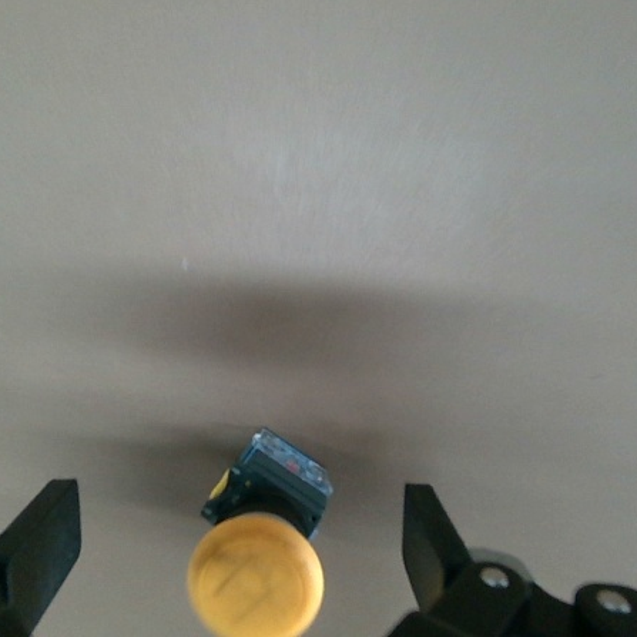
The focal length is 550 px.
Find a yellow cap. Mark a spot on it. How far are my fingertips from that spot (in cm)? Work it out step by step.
Where the fingertips would meet: at (246, 498), depth ≈ 16.4 cm
Yellow cap: at (255, 576), depth ≈ 15.4 cm
Forward = object depth − fingertip depth = 15.4 − 16.4 = -1.0 cm
Right of the fingertips ≈ 0.3 cm
Down from the fingertips ≈ 1.9 cm
Straight-line distance = √(forward² + right² + down²) = √((-1.0)² + 0.3² + 1.9²) = 2.2 cm
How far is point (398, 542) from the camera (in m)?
0.231
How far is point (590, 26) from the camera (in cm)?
20.6
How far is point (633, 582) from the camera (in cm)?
22.7
